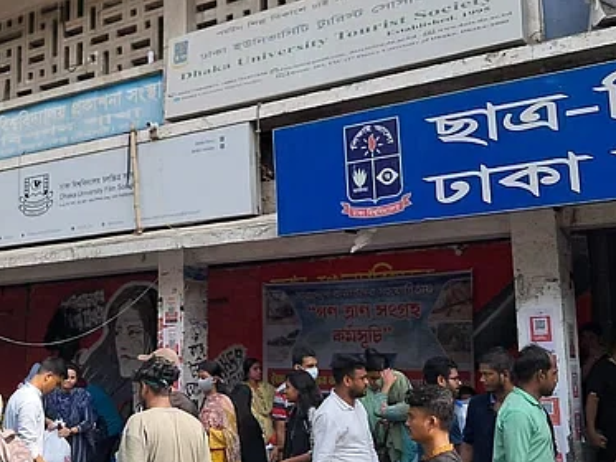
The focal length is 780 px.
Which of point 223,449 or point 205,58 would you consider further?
point 205,58

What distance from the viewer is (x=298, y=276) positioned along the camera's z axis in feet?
27.8

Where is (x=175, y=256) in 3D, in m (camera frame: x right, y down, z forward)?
(-1.34, 0.26, 7.82)

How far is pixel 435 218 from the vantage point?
597 cm

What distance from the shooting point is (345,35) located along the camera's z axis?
6848 mm

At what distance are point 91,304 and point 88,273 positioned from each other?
98cm

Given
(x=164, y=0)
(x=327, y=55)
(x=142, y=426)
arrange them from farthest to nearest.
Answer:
(x=164, y=0), (x=327, y=55), (x=142, y=426)

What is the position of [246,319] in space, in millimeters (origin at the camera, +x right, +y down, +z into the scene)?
(-694, 1002, 8745)

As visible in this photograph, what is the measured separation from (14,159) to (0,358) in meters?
3.28

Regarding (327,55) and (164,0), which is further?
(164,0)

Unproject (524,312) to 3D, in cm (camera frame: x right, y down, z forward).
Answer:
(164, 63, 602)

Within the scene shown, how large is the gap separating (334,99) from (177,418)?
375 cm

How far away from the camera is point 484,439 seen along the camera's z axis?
4.40m

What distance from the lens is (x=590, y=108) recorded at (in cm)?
546

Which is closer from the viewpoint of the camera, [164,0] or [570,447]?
[570,447]

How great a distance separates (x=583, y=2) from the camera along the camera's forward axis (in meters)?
6.03

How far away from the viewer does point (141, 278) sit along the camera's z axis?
949cm

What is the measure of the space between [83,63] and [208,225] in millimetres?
2851

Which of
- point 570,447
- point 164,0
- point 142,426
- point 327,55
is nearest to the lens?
point 142,426

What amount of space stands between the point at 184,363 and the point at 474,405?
379 cm

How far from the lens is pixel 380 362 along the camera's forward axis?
6.00 meters

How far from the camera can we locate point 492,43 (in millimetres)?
6124

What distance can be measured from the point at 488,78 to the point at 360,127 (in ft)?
3.45
